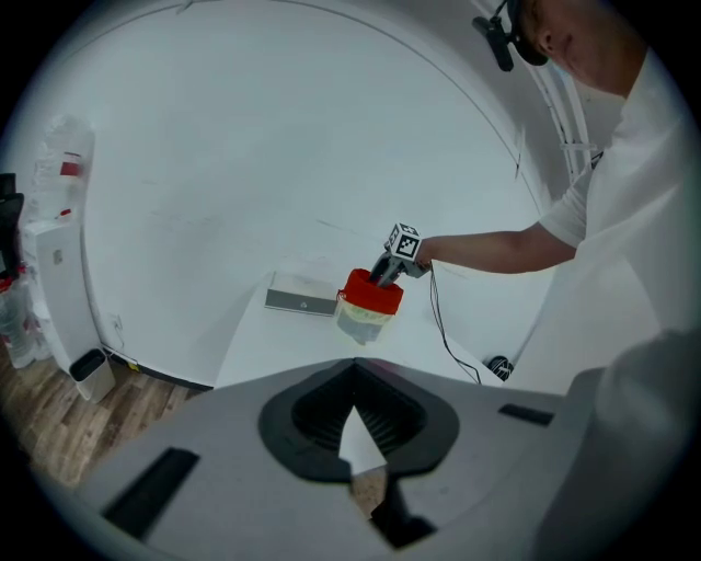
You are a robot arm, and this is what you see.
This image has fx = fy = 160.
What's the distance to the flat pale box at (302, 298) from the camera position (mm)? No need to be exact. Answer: 515 mm.
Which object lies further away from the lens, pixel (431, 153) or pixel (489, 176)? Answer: Pixel (489, 176).
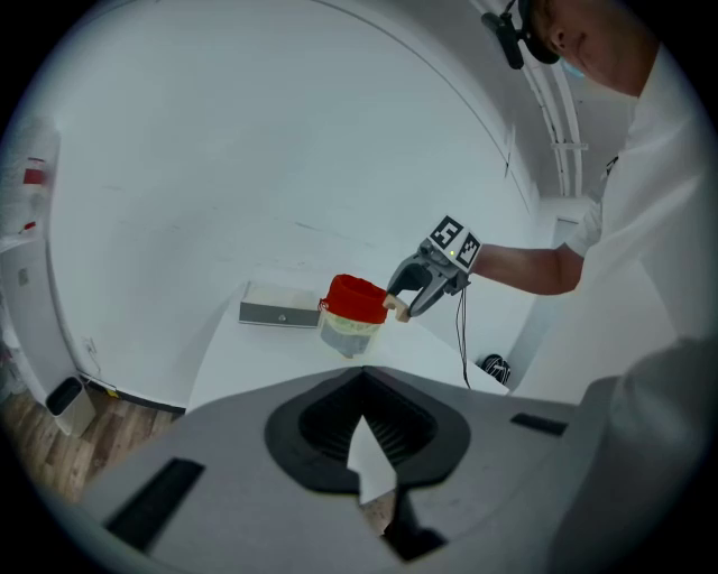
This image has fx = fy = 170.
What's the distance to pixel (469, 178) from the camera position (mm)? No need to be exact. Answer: 800 mm.
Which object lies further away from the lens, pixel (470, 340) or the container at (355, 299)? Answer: Pixel (470, 340).
